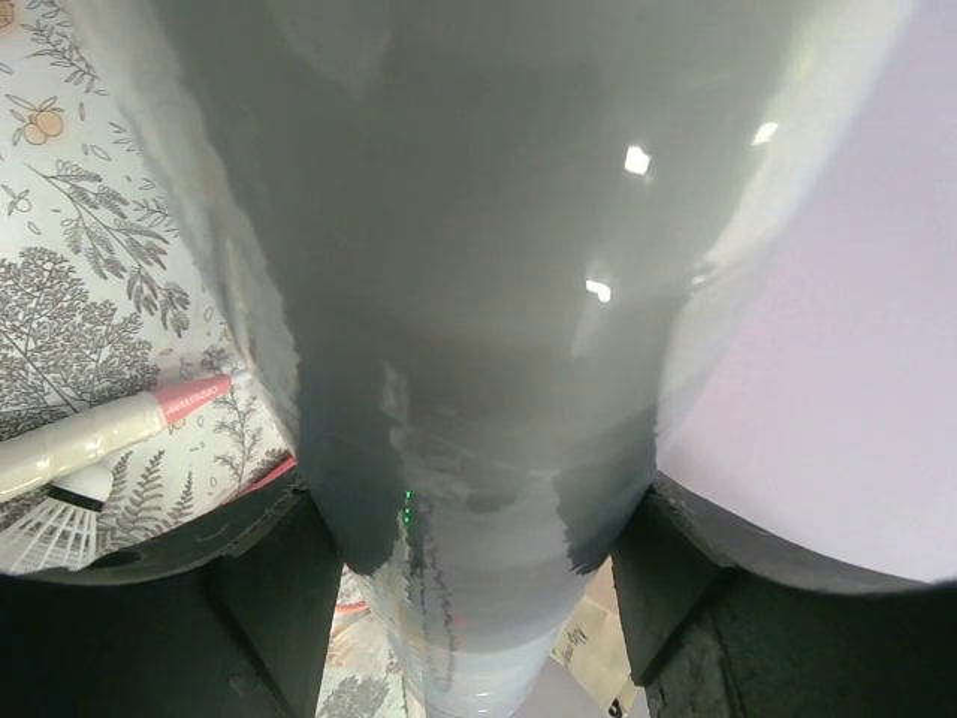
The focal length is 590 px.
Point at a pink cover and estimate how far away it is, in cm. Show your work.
Location: (181, 400)
Endpoints: (161, 407), (226, 375)
Span in the image = √((226 − 161)² + (407 − 375)²) = 72 px
Real span ≈ 4.1 cm
Depth = focal length × real span ÷ span in the image = 590 × 4.1 ÷ 72 = 33.6 cm
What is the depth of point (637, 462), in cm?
8.9
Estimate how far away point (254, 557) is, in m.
0.08
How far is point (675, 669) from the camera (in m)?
0.09
